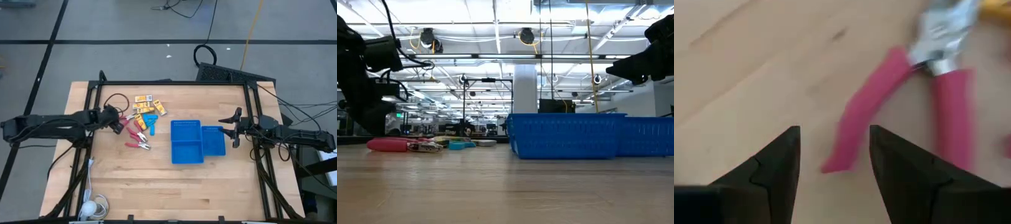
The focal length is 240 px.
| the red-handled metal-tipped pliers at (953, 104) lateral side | Right. |
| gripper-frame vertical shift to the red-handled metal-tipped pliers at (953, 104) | Up 0.9 centimetres. |
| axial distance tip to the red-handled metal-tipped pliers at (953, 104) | 1.4 centimetres. |
